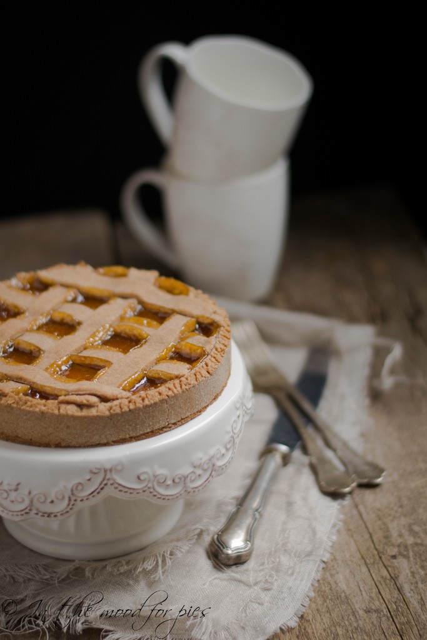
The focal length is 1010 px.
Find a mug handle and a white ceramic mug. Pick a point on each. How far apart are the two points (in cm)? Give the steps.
Mug handle: at (157, 87), depth ≈ 71.5 cm
White ceramic mug: at (225, 105), depth ≈ 65.6 cm
Gap across the image ≈ 5.4 cm
Depth gap = 71.5 - 65.6 = 5.9 cm
Straight-line distance = √(gap across the image² + depth gap²) = √(5.4² + 5.9²) = 8.0 cm
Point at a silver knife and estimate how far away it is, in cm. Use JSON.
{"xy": [264, 475], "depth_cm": 56.2}
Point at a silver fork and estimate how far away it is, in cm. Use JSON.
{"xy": [287, 400], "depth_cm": 62.2}
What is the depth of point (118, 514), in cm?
51.0
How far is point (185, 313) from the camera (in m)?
0.55
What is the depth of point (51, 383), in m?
0.49
